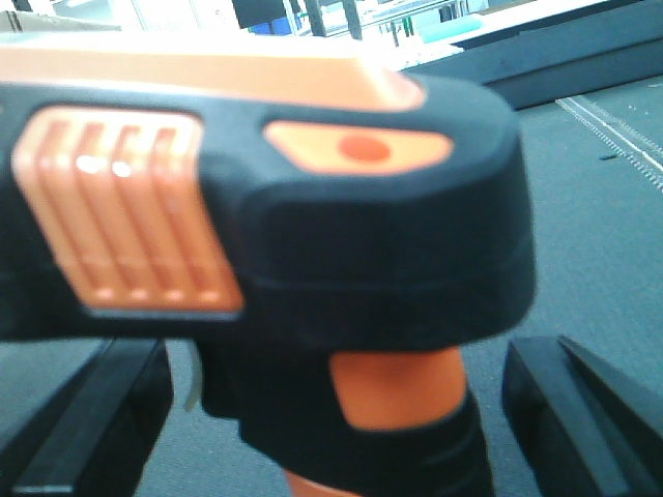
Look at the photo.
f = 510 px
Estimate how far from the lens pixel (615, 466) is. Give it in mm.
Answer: 73
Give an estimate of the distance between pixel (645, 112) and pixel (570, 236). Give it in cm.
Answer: 24.6
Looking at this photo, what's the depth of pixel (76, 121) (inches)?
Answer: 2.6
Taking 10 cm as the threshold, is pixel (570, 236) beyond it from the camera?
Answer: Yes.
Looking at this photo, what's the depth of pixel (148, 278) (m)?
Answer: 0.065
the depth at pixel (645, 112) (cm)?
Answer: 49.1
